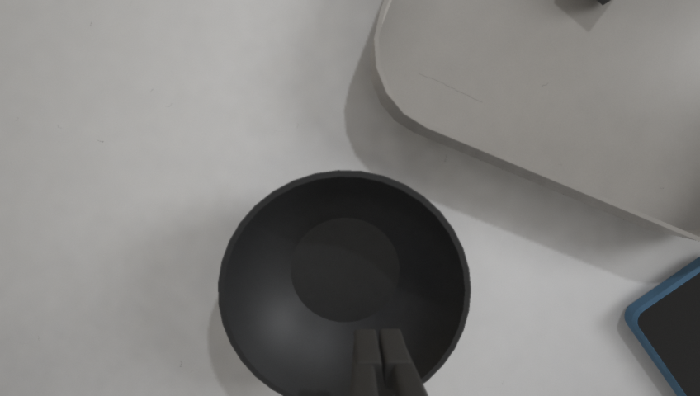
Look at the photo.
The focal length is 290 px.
(1) Depth reading at the bowl located at (341, 280)?
(A) 18 centimetres
(B) 4 centimetres
(C) 2 centimetres
(D) 8 centimetres
Solution: A
(2) Depth reading at pixel (57, 374)?
(A) 10 centimetres
(B) 19 centimetres
(C) 37 centimetres
(D) 5 centimetres
Solution: B
(3) Depth reading at pixel (374, 172)?
(A) 17 centimetres
(B) 10 centimetres
Solution: A
